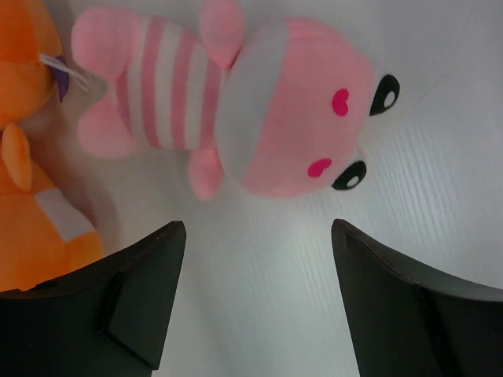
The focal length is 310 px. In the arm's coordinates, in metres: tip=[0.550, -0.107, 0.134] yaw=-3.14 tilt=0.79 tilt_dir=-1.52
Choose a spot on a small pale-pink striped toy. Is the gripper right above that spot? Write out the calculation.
Small pale-pink striped toy: pixel (259, 118)
Going straight down, the gripper lands at: (264, 201)
Offset right in the image ≈ -0.001 m
Offset up in the image ≈ 0.057 m
Image right, in the arm's axes = (cos(yaw), sin(yaw)) = (cos(-3.14), sin(-3.14)) = (-1.000, -0.002)
Image up, in the arm's axes = (-sin(yaw), cos(yaw)) = (0.002, -1.000)
Move = offset right × image right + offset up × image up = -0.001 × (-1.000, -0.002) + 0.057 × (0.002, -1.000) = (0.001, -0.057) m
Goal = tip + move = (0.550, -0.107) + (0.001, -0.057) = (0.551, -0.164) m
Length of the move = √(0.001² + (-0.057)²) = 0.057 m
Lined up (within 0.02 m)? 0.057 ≥ 0.02, so no
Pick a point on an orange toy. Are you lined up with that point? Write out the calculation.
Orange toy: pixel (17, 161)
Going straight down, the gripper lands at: (264, 201)
Offset right in the image ≈ -0.164 m
Offset up in the image ≈ 0.033 m
Image right, in the arm's axes = (cos(yaw), sin(yaw)) = (cos(-3.14), sin(-3.14)) = (-1.000, -0.002)
Image up, in the arm's axes = (-sin(yaw), cos(yaw)) = (0.002, -1.000)
Move = offset right × image right + offset up × image up = -0.164 × (-1.000, -0.002) + 0.033 × (0.002, -1.000) = (0.164, -0.033) m
Goal = tip + move = (0.550, -0.107) + (0.164, -0.033) = (0.714, -0.140) m
Length of the move = √(0.164² + (-0.033)²) = 0.167 m
Lined up (within 0.02 m)? 0.167 ≥ 0.02, so no
